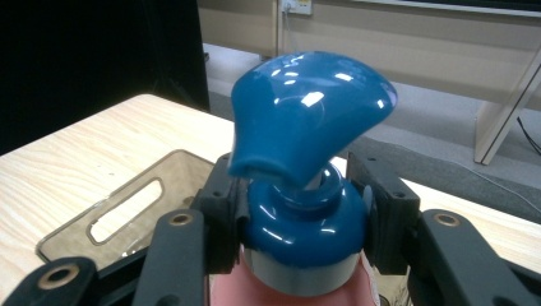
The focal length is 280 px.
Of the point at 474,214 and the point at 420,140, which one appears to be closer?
the point at 474,214

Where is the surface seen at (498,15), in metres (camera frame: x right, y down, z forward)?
(0.903, -0.543, 1.091)

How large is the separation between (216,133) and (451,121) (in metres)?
1.78

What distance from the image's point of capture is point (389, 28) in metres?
1.30

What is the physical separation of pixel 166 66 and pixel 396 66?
113.4 centimetres

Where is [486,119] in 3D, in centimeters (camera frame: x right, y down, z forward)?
(114.7, -17.9, 145.6)

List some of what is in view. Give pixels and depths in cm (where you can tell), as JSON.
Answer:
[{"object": "blue pump", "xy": [306, 120]}, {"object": "bin", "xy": [64, 242], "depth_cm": 23.2}]

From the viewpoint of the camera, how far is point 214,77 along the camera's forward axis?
7.731ft

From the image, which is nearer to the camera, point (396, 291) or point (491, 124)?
point (396, 291)

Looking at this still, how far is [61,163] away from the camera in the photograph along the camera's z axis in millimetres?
416

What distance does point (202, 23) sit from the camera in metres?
1.91

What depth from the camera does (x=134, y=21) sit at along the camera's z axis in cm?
117.7

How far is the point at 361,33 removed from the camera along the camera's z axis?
4.525 feet

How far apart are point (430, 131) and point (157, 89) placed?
5.132 feet

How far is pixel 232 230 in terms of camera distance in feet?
0.24

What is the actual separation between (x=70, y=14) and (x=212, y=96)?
1.18 metres

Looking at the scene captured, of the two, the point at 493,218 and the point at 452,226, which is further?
the point at 493,218

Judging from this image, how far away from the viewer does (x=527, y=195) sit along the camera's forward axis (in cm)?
124.4
